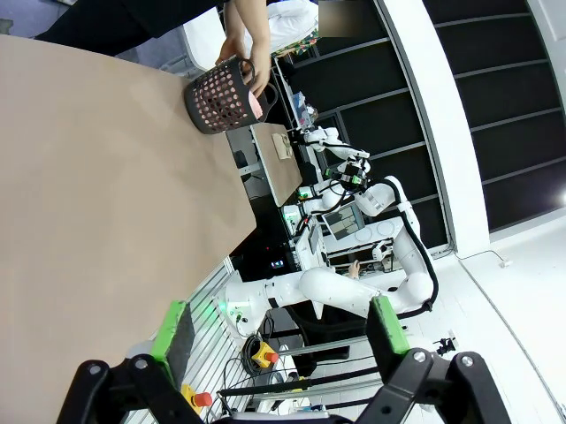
Operator: Find the distance between the spot at pixel (520, 219) and the camera. Measure in cm.
Robot: Its depth is about 356 cm.
Operator: For the spot at pixel (478, 293) and the spot at pixel (323, 55), which is farther from the camera?
Robot: The spot at pixel (323, 55), by depth.
Operator: At what distance from the camera does the spot at pixel (528, 338) appear? Measure in cm.
Robot: Approximately 179 cm.
Operator: How far does the camera sit from the spot at pixel (499, 161)? Measure in cm.
Robot: Somewhere near 349 cm.
Operator: Could you estimate how far the spot at pixel (430, 132) is from the camera? Measure in cm.
Robot: Roughly 370 cm from the viewpoint.
